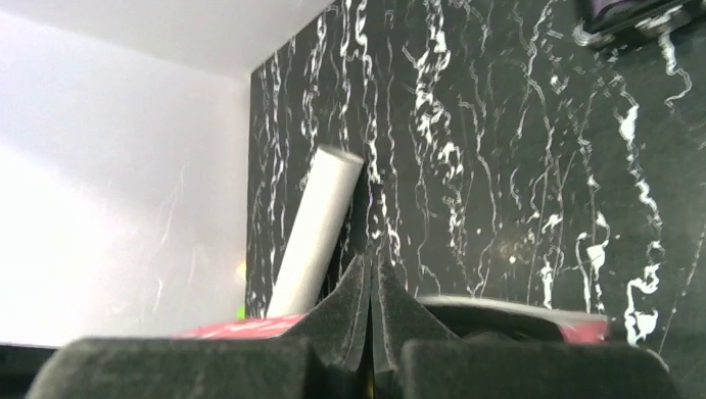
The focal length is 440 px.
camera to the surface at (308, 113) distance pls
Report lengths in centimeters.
75.6 cm
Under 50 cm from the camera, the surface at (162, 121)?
no
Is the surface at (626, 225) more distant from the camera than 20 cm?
yes
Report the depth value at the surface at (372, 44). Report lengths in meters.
0.634 m
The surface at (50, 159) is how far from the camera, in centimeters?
77.2 cm
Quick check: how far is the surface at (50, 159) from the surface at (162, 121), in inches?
8.0 in
